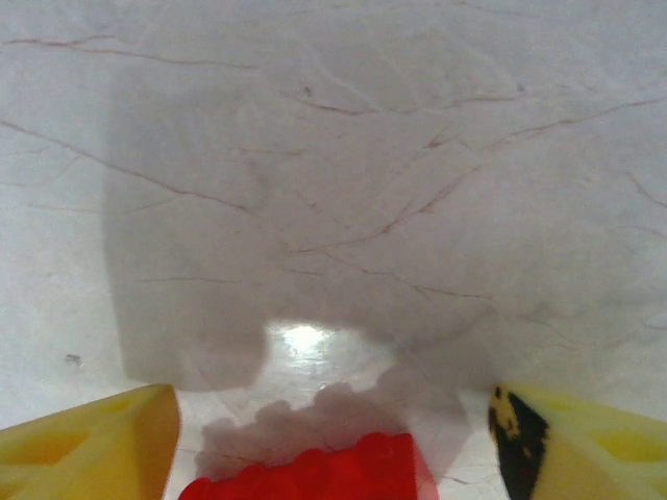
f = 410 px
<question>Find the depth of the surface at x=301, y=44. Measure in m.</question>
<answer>0.072 meters.</answer>
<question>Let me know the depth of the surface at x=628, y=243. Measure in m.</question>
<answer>0.076 meters.</answer>
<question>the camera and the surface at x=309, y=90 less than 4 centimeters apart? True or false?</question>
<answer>False.</answer>
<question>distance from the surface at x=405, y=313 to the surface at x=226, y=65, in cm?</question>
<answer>6.0 centimeters.</answer>
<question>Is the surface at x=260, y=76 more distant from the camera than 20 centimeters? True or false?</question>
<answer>False.</answer>
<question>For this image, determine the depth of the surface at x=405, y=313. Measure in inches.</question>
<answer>3.4 inches.</answer>
